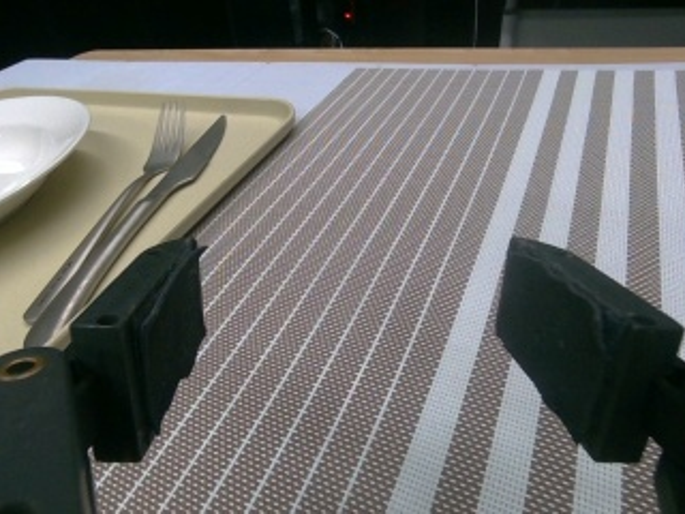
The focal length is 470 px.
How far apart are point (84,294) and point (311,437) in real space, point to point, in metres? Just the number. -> 0.131
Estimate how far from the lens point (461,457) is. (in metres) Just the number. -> 0.143
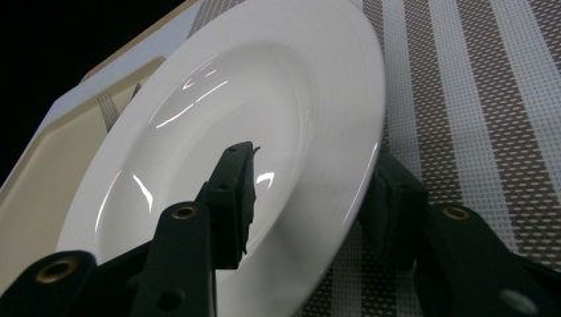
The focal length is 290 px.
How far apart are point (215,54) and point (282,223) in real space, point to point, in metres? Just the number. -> 0.140
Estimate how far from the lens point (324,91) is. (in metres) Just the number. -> 0.115
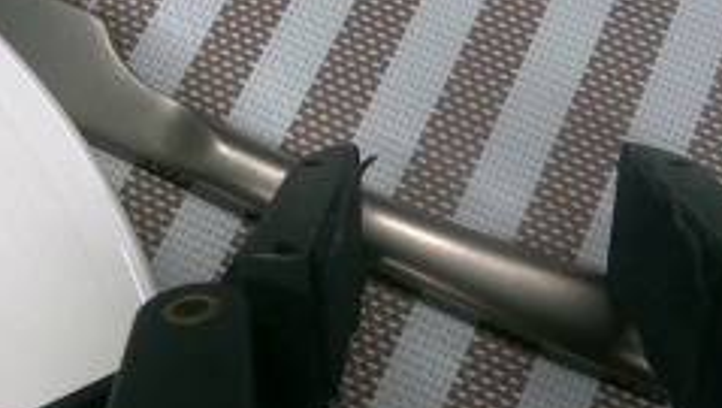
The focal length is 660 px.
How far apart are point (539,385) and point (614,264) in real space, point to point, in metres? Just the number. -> 0.026
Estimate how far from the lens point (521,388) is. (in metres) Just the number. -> 0.109
